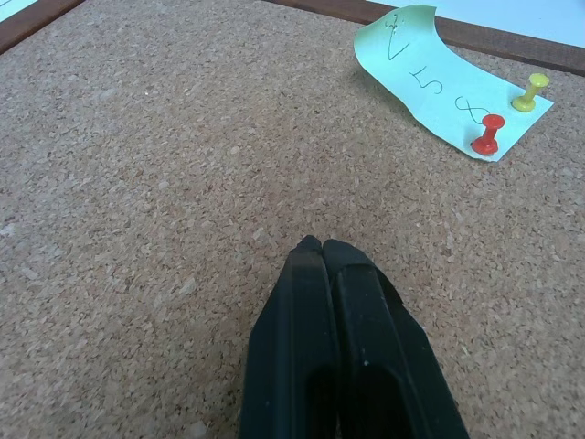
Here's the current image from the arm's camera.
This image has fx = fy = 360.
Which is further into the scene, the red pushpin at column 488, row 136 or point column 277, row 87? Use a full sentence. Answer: Of the pair the red pushpin at column 488, row 136 and point column 277, row 87, the one farther out is point column 277, row 87.
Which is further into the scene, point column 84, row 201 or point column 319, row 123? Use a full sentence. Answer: Of the pair point column 84, row 201 and point column 319, row 123, the one farther out is point column 319, row 123.
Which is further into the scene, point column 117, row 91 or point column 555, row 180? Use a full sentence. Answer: Of the pair point column 117, row 91 and point column 555, row 180, the one farther out is point column 117, row 91.
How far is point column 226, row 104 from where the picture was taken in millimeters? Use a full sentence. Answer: From the lens, point column 226, row 104 is about 142 mm away.
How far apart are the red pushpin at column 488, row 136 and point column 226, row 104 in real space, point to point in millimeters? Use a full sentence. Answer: The 3D distance between the red pushpin at column 488, row 136 and point column 226, row 104 comes to 97 mm.
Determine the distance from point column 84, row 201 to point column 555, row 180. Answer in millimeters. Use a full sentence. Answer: Point column 84, row 201 and point column 555, row 180 sit about 158 mm from each other.
